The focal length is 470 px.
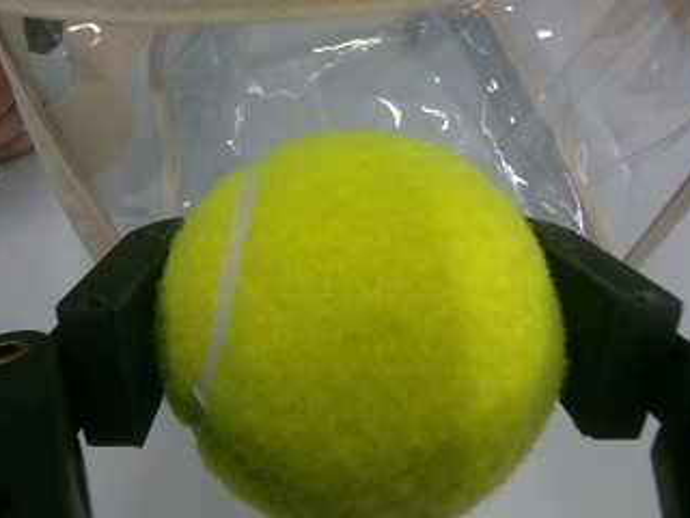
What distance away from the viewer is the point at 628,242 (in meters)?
0.280

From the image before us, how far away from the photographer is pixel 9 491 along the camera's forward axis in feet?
0.145

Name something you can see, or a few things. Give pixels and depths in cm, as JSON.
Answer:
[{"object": "ball", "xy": [363, 324], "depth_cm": 6.3}]

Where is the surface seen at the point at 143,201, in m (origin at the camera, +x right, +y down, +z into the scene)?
(-0.131, -0.037, 0.296)

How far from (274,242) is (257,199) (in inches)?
0.40

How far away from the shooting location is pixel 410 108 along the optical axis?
1.043ft

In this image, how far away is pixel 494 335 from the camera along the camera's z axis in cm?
6.7

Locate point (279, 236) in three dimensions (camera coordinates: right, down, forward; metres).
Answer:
(-0.010, -0.003, 0.068)

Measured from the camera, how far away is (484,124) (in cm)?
31.2

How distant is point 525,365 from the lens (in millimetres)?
69

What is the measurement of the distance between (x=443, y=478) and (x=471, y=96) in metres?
0.299

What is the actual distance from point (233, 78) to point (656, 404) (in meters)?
0.320

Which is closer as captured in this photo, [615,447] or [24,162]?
[615,447]

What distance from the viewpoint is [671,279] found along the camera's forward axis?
273 mm

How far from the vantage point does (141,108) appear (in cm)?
31.0

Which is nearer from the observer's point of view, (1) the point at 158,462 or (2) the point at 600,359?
(2) the point at 600,359

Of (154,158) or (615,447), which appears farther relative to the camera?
(154,158)
